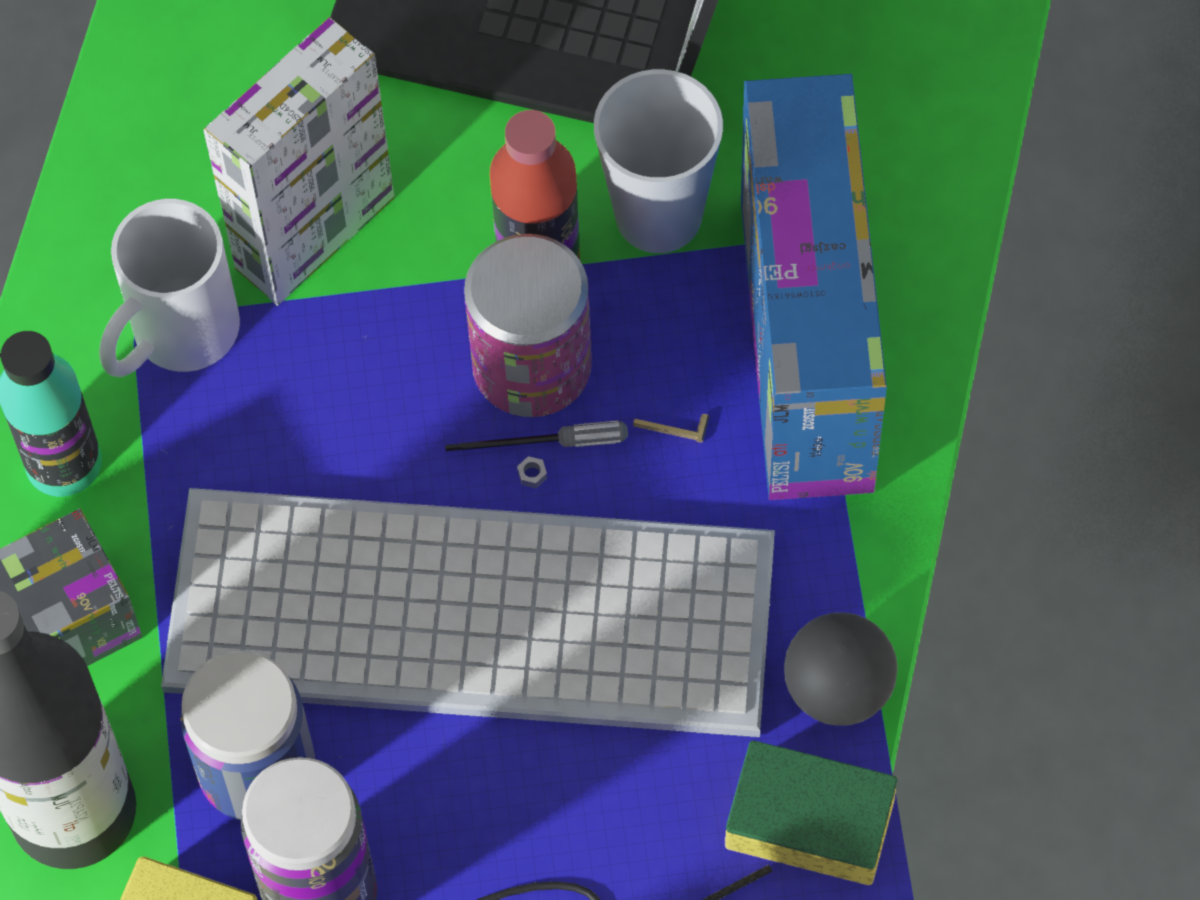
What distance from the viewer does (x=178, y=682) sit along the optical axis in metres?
2.289

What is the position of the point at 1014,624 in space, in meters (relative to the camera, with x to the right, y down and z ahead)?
(0.352, 0.148, 3.261)

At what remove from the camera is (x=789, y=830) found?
222.0 centimetres

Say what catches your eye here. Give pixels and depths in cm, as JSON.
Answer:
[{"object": "jar", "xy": [307, 834], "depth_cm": 210.2}, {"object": "sponge", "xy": [810, 812], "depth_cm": 222.5}]

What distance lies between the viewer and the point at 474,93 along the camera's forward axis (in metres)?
2.463

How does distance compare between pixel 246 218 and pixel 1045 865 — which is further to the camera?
pixel 1045 865

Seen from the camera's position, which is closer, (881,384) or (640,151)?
(881,384)

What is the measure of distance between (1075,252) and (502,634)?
49.05 inches

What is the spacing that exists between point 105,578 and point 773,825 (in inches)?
16.47

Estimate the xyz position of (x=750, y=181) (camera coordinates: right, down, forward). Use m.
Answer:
(0.090, -0.161, 2.307)

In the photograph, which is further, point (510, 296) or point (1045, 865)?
point (1045, 865)

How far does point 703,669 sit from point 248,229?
15.19 inches

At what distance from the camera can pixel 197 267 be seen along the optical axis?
2.398m

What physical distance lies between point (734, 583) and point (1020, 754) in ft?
3.156

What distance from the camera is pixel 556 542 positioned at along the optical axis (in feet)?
7.608

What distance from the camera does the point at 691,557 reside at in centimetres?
231.3

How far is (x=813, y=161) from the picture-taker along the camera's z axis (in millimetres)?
2271

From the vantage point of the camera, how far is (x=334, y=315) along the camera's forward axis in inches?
94.67
